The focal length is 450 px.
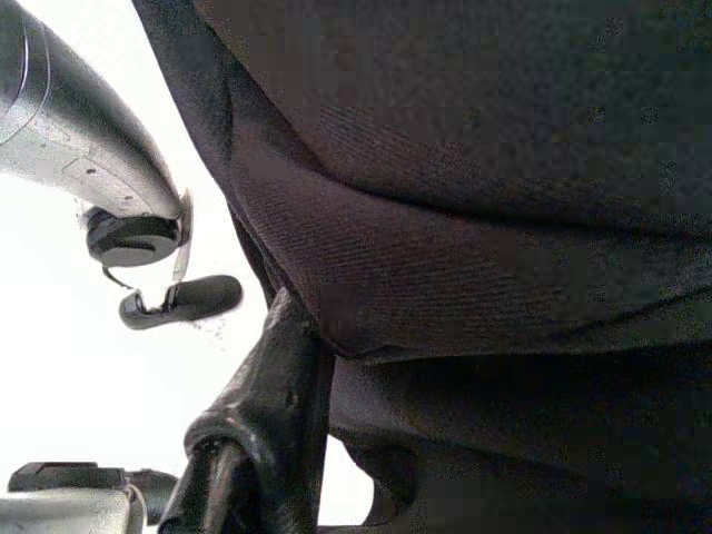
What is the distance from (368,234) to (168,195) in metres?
0.344

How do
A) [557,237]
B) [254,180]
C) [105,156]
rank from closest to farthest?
[557,237] < [254,180] < [105,156]

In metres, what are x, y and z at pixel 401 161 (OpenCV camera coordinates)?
(0.006, -0.014, 0.063)

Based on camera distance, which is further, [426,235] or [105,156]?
[105,156]

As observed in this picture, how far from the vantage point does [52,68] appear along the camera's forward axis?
239mm

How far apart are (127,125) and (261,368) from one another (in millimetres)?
291

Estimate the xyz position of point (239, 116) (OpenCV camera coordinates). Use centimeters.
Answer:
(-2.4, -2.9, 8.9)

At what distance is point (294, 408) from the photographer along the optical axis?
0.064 metres

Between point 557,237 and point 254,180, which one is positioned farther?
point 254,180

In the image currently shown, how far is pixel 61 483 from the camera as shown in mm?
337

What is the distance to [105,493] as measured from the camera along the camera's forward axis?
334mm

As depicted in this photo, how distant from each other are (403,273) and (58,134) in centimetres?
27.6

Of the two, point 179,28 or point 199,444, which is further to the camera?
point 179,28

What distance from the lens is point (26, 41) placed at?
0.742ft

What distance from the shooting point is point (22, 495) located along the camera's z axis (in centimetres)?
29.2

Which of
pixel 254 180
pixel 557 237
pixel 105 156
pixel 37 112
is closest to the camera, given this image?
pixel 557 237

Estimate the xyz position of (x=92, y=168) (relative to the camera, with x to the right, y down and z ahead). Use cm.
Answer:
(-17.5, -6.2, 29.1)

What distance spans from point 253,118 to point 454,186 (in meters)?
0.045

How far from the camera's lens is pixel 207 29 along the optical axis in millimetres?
88

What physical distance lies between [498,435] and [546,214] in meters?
0.041

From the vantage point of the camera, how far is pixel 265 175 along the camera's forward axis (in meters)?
0.080

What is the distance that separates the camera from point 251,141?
85 mm

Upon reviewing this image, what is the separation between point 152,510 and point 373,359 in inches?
15.78
